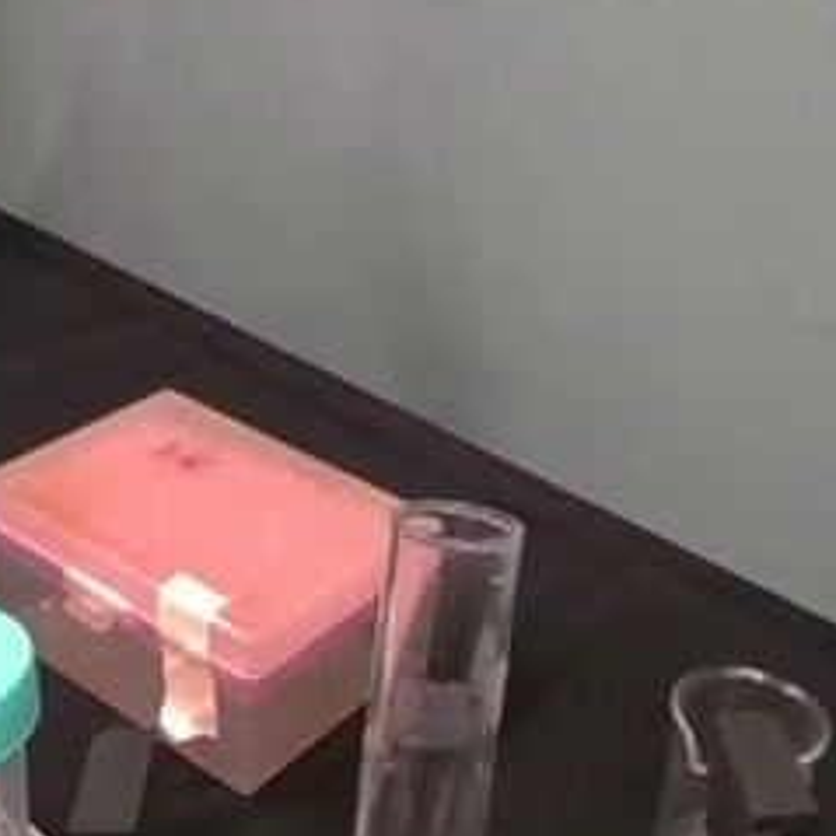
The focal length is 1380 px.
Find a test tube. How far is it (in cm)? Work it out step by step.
Pixel: (456, 554)
Endpoints: (363, 775), (488, 790)
Span in pixels = sqrt((488 - 363)^2 + (790 - 775)^2) = 126 px
Actual span ≈ 1.7 cm
Depth = focal length * actual span / span in pixels = 1380 * 1.7 / 126 = 18.6 cm
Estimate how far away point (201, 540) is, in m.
0.40
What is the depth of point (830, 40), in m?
0.70
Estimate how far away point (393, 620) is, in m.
0.18
